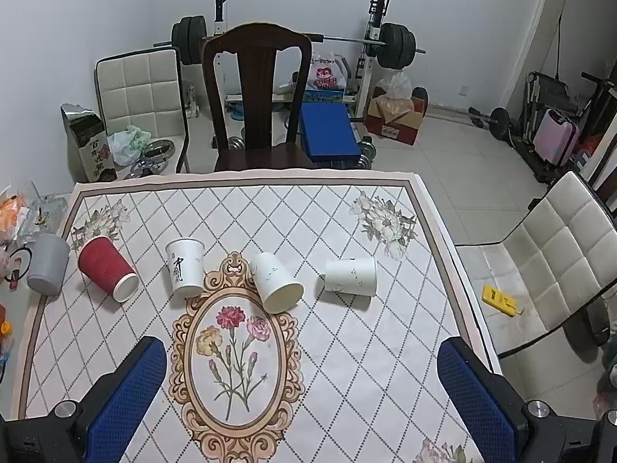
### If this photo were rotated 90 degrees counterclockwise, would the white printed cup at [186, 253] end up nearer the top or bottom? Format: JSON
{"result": "bottom"}

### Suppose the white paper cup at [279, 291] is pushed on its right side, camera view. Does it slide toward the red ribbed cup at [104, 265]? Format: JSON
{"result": "yes"}

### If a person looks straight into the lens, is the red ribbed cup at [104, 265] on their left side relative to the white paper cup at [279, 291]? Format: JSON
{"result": "no"}

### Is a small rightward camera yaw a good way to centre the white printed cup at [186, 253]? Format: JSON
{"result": "no"}

